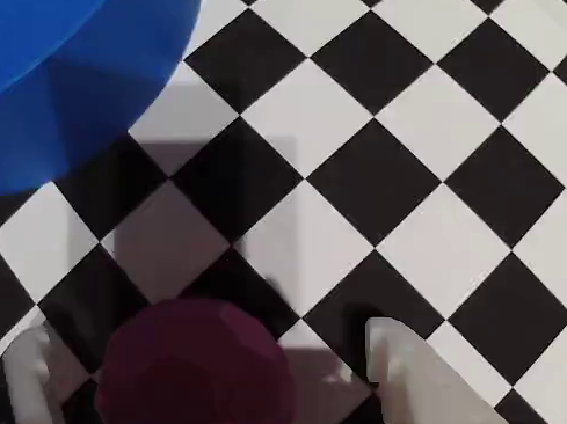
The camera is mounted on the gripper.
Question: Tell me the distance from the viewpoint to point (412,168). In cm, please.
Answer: 12.9 cm

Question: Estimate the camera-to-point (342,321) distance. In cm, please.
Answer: 12.1 cm

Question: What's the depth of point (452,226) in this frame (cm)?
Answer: 12.5 cm

